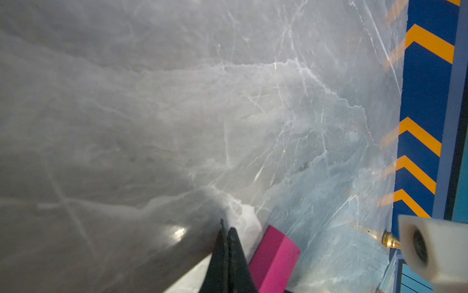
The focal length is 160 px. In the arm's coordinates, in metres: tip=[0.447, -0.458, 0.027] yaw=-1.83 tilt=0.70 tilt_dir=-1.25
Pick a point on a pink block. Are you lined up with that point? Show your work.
Pink block: at (275, 258)
Spot straight below the gripper: (223, 231)
Gap right in the image ≈ 0.033 m
Gap up in the image ≈ -0.024 m
Image right, in the arm's axes = (cos(yaw), sin(yaw)) = (cos(-1.83), sin(-1.83)) = (-0.256, -0.967)
Image up, in the arm's axes = (-sin(yaw), cos(yaw)) = (0.967, -0.256)
Move = gap right × image right + gap up × image up = 0.033 × (-0.256, -0.967) + (-0.024) × (0.967, -0.256) = (-0.032, -0.026) m
Target = tip + move = (0.447, -0.458) + (-0.032, -0.026) = (0.415, -0.484) m
Distance to move = √((-0.032)² + (-0.026)²) = 0.041 m
Lined up (within 0.02 m)? 0.041 ≥ 0.02, so no
